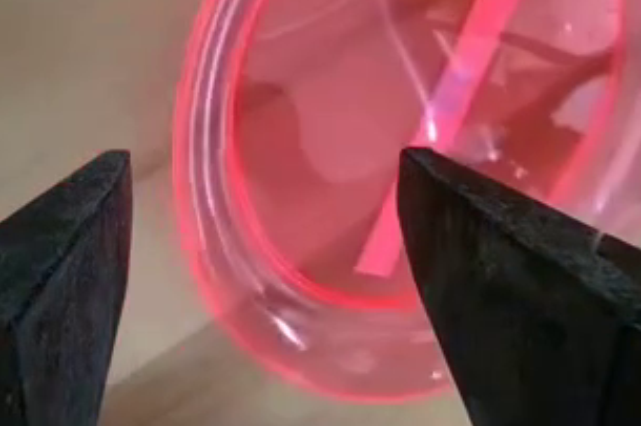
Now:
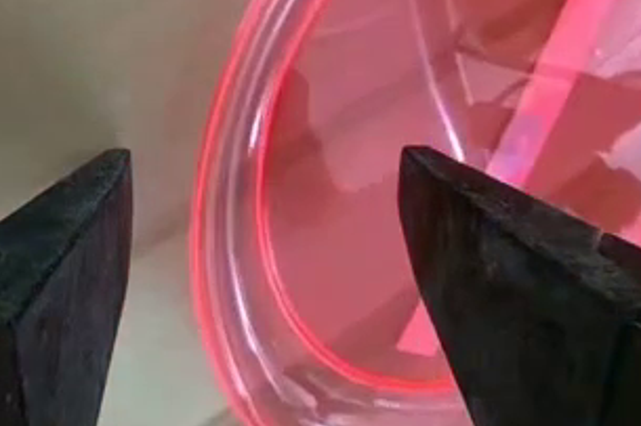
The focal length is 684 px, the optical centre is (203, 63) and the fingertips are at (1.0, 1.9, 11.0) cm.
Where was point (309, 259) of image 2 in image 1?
[277, 190]
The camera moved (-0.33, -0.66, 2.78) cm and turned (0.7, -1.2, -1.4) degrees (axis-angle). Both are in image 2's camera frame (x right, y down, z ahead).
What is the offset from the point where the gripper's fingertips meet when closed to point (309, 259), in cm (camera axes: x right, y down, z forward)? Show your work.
In image 1: (277, 190)
Lens distortion: small
Corrected for the turn = (277, 190) rotated by (-0.7, 1.2, 1.4) degrees = (288, 201)
Parallax in y = 201 - 259 = -58 px
Pixels from centre = 201 - 63 = 138 px
Depth = (focal length * move down - pixels from centre * move ahead) / parallax = (684 * (-0.66) - 138 * 2.78) / (-58) = (-451.44 - 383.64) / (-58) = -835.08 / (-58) = 14.4 cm
Right of the camera = (x - centre x) * depth / focal length = (309 - 203) * 14.4 / 684 = 2.2 cm
Down from the camera = (y - centre y) * depth / focal length = (259 - 63) * 14.4 / 684 = 4.1 cm
From the fingertips = (right, down, depth) - fingertips = (2.2, 4.1, 14.4) - (1.0, 1.9, 11.0) = (1.2, 2.2, 3.4) cm
Would closing now pinch that exact spot? no
